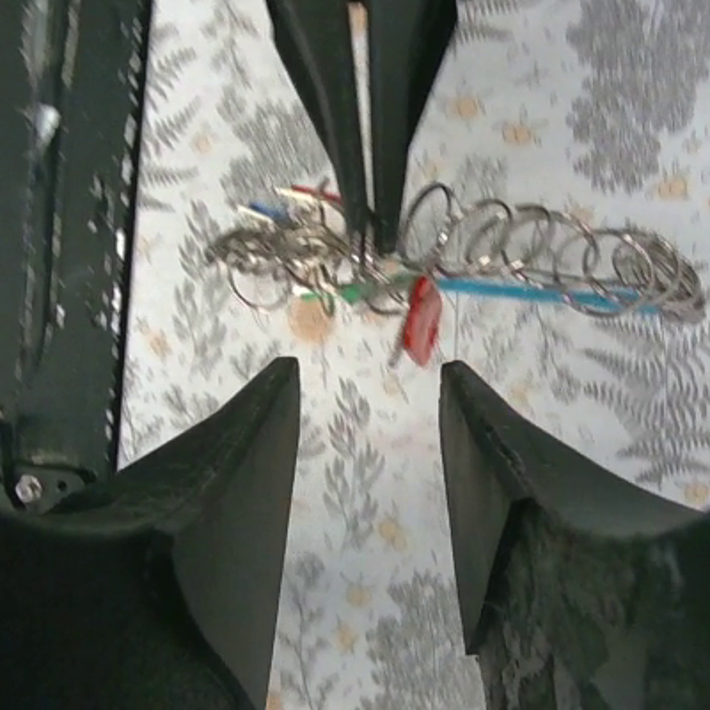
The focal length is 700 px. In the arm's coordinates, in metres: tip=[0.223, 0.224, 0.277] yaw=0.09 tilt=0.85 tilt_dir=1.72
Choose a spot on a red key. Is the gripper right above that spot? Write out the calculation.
Red key: at (426, 306)
Spot straight below the gripper: (406, 309)
Gap right in the image: about 0.012 m
Gap up in the image: about 0.013 m
Image right, in the arm's axes = (cos(yaw), sin(yaw)) = (cos(0.09), sin(0.09)) = (0.996, 0.090)
Image up, in the arm's axes = (-sin(yaw), cos(yaw)) = (-0.090, 0.996)
Move = gap right * image right + gap up * image up = 0.012 * (0.996, 0.090) + 0.013 * (-0.090, 0.996) = (0.011, 0.014) m
New position = tip + move = (0.223, 0.224) + (0.011, 0.014) = (0.234, 0.238) m
Length of the move = sqrt(0.011^2 + 0.014^2) = 0.018 m
Lined up (within 0.02 m)? 0.018 < 0.02, so yes
